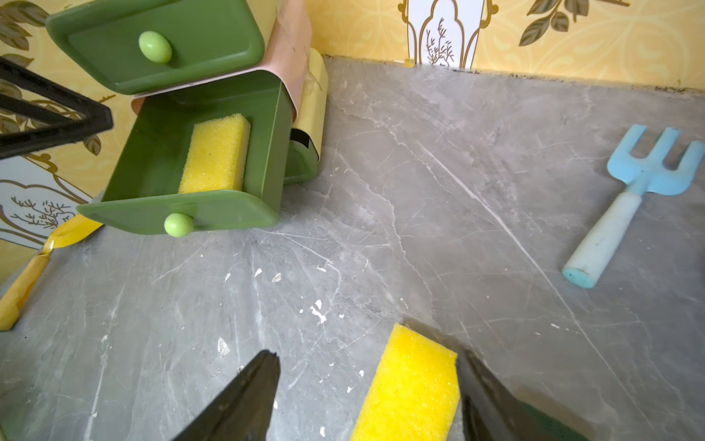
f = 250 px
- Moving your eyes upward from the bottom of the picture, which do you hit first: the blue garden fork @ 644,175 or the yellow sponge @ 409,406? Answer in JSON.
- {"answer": "the yellow sponge"}
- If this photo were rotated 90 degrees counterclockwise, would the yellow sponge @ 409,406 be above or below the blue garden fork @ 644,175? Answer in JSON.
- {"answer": "below"}
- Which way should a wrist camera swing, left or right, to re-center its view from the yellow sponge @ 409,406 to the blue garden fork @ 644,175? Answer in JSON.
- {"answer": "right"}
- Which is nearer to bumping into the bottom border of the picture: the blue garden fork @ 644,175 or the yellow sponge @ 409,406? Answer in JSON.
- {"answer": "the yellow sponge"}
